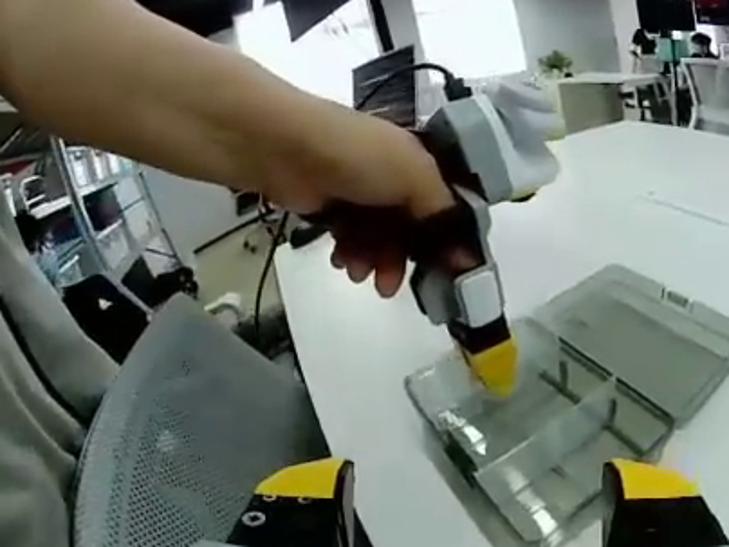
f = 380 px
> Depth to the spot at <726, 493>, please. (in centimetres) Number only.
12.3
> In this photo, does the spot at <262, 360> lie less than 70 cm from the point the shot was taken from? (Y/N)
Y
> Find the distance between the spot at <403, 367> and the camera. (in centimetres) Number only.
36.4
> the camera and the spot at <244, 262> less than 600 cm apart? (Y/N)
Y
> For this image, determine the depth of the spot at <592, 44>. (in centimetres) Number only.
435.0
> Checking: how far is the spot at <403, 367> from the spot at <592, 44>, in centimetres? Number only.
638.1
